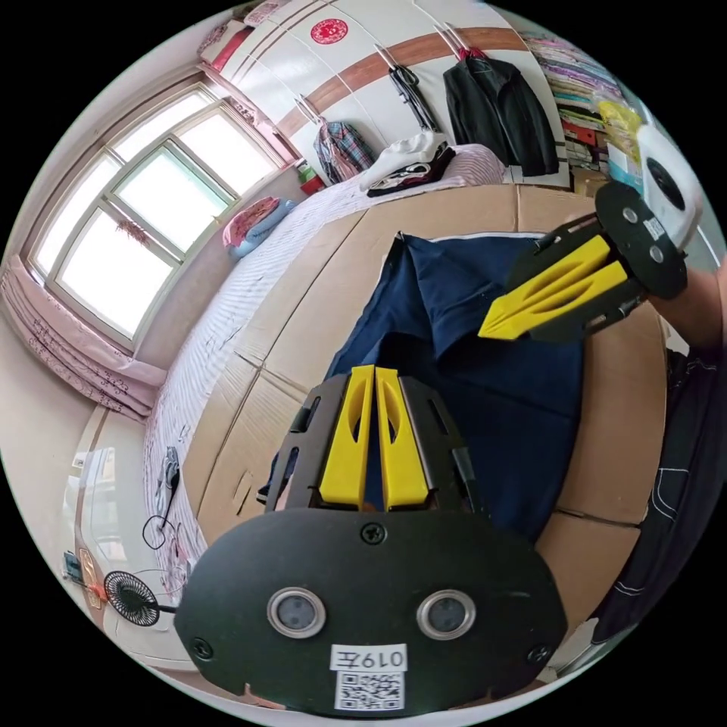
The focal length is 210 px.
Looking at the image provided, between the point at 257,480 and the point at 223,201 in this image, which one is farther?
the point at 223,201

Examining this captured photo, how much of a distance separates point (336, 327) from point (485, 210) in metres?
0.550

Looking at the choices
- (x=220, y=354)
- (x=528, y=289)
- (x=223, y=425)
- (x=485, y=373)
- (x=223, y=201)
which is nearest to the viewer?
(x=528, y=289)

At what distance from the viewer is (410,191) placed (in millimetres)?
743

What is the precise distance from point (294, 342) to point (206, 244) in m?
2.775

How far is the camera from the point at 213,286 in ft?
7.268

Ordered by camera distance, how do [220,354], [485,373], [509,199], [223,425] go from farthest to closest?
[220,354] > [223,425] > [509,199] > [485,373]

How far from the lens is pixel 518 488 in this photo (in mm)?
205

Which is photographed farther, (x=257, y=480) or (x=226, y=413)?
(x=226, y=413)

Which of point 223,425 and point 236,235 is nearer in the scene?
point 223,425

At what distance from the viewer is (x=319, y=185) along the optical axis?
100.19 inches

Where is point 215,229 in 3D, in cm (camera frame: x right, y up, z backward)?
(-202.5, 186.7, -205.0)

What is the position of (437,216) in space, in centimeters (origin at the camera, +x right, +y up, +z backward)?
(21.9, 47.0, -54.2)

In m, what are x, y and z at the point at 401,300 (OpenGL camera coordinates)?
(0.076, 0.148, -0.443)

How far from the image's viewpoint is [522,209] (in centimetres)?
38.9

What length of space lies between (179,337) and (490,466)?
3141 mm

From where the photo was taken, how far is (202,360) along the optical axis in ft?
4.011

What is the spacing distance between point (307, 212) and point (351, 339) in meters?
1.811

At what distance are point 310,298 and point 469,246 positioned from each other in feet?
1.645

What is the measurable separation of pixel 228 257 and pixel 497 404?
3.207 m

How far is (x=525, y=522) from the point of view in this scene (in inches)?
7.09

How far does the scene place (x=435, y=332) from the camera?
33.1cm

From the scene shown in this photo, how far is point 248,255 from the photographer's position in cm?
198.3
